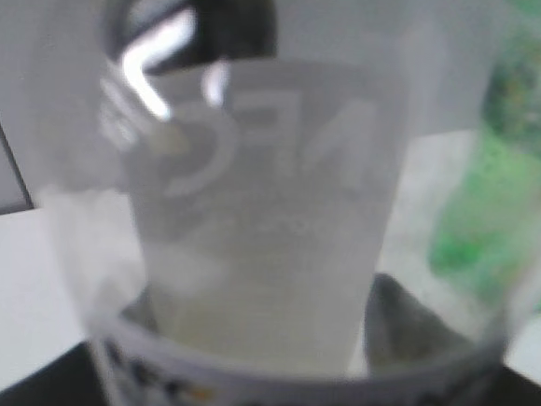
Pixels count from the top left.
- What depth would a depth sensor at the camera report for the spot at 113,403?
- 0.072 m or so.
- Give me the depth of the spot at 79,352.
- Estimated at 0.082 m.
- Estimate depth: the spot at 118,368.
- About 0.077 m.
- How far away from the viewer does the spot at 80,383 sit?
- Its depth is about 0.071 m.
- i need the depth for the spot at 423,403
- Looks like 0.082 m.
